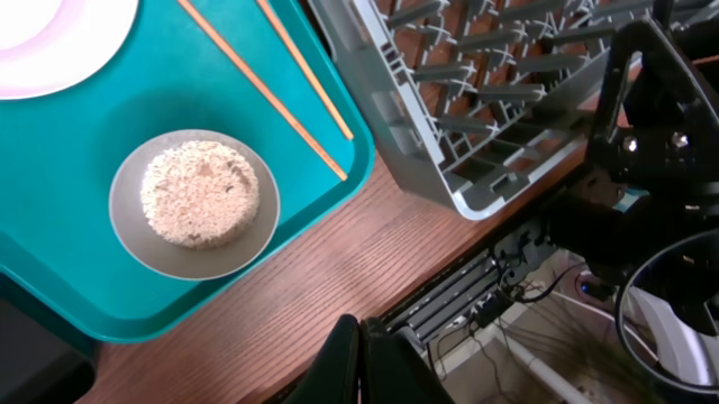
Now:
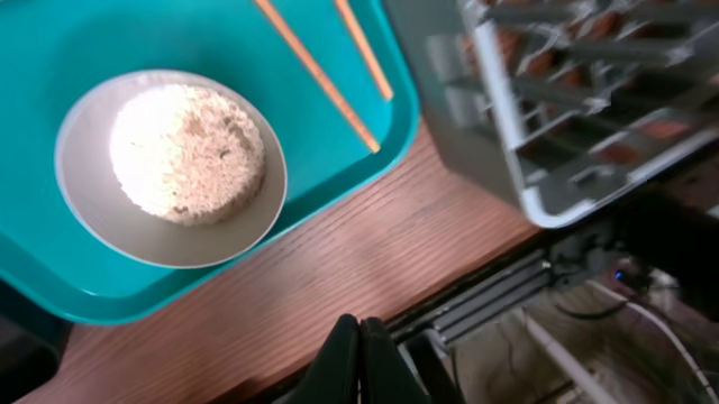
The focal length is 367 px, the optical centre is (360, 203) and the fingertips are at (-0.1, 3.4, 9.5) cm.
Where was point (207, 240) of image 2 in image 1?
[217, 258]
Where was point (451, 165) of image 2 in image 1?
[404, 186]
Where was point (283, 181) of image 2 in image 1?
[276, 205]
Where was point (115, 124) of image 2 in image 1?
[146, 174]
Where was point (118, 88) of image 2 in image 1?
[148, 147]
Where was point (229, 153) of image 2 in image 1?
[233, 188]
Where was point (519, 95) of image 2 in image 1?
[446, 129]
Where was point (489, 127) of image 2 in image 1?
[423, 151]
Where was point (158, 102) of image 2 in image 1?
[178, 154]
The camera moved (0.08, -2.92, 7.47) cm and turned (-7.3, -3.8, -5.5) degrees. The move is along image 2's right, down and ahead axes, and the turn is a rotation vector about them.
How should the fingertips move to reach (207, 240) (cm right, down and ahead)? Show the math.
In image 1: (217, 258)
Lens distortion: small
Corrected for the turn = (217, 258) rotated by (7.3, 3.8, 5.5) degrees = (243, 198)
Parallax in y = 198 - 240 = -42 px
Pixels from centre = 198 - 203 = -5 px
Depth = (focal length * move down - pixels from centre * move ahead) / parallax = (367 * (-2.92) - (-5) * 7.47) / (-42) = (-1071.64 - (-37.35)) / (-42) = -1034.29 / (-42) = 24.6 cm
Right of the camera = (x - centre x) * depth / focal length = (207 - 360) * 24.6 / 367 = -10.3 cm
Down from the camera = (y - centre y) * depth / focal length = (240 - 203) * 24.6 / 367 = 2.5 cm
Offset = (right, down, depth) - fingertips = (-10.3, 2.5, 24.6) - (-0.1, 3.4, 9.5) = (-10.2, -0.9, 15.1) cm
If I closed now, would that point be between the fingertips? no
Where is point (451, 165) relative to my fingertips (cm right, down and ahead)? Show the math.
In image 1: (404, 186)
Lens distortion: small
Corrected for the turn = (404, 186) rotated by (7.3, 3.8, 5.5) degrees = (433, 144)
Parallax in y = 144 - 165 = -21 px
Pixels from centre = 144 - 203 = -59 px
Depth = (focal length * move down - pixels from centre * move ahead) / parallax = (367 * (-2.92) - (-59) * 7.47) / (-21) = (-1071.64 - (-440.73)) / (-21) = -630.91 / (-21) = 30.0 cm
Right of the camera = (x - centre x) * depth / focal length = (451 - 360) * 30.0 / 367 = 7.4 cm
Down from the camera = (y - centre y) * depth / focal length = (165 - 203) * 30.0 / 367 = -3.1 cm
Offset = (right, down, depth) - fingertips = (7.4, -3.1, 30.0) - (-0.1, 3.4, 9.5) = (7.5, -6.5, 20.5) cm
If I closed now, would that point be between the fingertips? no
